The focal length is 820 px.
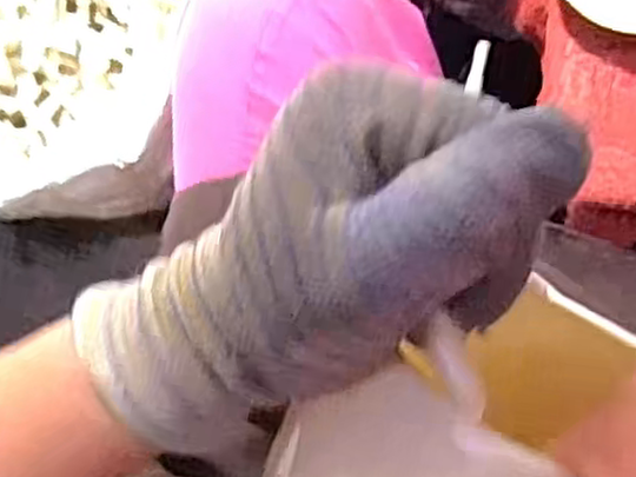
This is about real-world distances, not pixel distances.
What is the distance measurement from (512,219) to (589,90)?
0.285 meters

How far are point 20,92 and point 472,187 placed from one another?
1.482 feet

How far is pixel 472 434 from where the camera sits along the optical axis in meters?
0.193

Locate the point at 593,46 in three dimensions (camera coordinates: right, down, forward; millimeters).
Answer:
(145, -100, 422)

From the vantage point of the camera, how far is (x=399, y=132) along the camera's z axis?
0.590 ft

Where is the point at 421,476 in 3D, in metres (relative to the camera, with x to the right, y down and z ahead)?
(0.027, 0.061, 0.207)

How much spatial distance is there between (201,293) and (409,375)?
56mm

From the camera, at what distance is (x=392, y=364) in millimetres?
207

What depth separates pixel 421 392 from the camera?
202 mm

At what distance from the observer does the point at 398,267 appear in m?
0.168

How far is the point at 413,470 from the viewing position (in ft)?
0.684

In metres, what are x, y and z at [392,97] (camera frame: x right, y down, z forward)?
(0.017, -0.031, 0.182)

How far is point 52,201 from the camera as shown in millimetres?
469

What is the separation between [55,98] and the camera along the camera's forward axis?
1.823 feet

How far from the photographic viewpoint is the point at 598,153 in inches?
16.32
